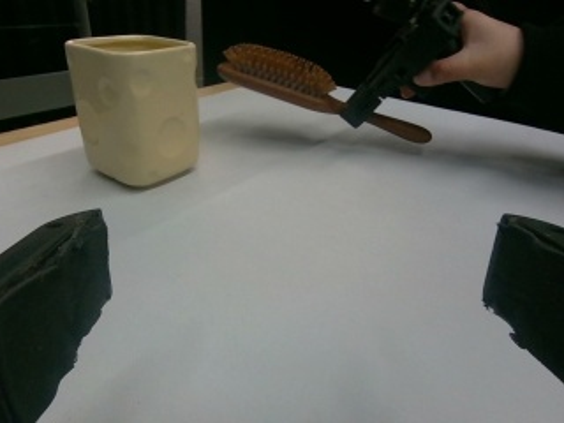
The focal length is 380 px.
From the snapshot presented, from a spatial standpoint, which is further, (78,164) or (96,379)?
(78,164)

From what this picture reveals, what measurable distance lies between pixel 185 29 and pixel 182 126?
2419 mm

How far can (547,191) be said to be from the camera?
38.0 cm

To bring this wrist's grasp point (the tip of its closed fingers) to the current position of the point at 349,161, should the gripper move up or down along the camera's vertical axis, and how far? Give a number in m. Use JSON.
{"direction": "up", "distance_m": 0.060}

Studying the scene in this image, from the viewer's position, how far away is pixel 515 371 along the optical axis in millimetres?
194

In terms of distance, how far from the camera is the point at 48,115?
163.3 centimetres

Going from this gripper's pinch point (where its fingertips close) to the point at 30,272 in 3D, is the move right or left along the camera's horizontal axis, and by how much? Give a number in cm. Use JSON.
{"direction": "left", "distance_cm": 4.6}

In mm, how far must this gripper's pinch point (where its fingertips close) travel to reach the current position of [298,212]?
194

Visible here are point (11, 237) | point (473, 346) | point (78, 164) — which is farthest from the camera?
point (78, 164)

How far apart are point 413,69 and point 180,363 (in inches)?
12.70

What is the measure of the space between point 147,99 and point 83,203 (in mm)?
96

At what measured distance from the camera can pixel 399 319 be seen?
0.712 feet

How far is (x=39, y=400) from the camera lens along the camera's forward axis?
2.49 inches

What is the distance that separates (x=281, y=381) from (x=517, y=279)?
0.12m

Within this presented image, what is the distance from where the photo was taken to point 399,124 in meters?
0.42

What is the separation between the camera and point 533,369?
0.20 meters

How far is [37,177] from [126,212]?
4.23 inches

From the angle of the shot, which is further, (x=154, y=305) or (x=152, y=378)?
(x=154, y=305)

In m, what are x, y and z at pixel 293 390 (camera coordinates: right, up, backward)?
(0.005, -0.081, -0.173)

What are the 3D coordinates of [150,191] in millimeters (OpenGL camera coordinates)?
(-111, 17, -318)

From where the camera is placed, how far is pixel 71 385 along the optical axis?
163 mm

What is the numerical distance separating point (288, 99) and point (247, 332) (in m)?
0.27

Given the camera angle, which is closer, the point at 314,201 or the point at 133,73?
the point at 133,73

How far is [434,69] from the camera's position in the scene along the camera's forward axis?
0.36 m

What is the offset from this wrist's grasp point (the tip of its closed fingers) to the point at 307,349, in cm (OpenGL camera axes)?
(0.9, -6.2, -7.9)

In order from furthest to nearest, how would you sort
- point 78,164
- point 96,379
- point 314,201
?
point 78,164 → point 314,201 → point 96,379

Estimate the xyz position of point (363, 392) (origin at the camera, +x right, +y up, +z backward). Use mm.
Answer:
(37, -82, -175)
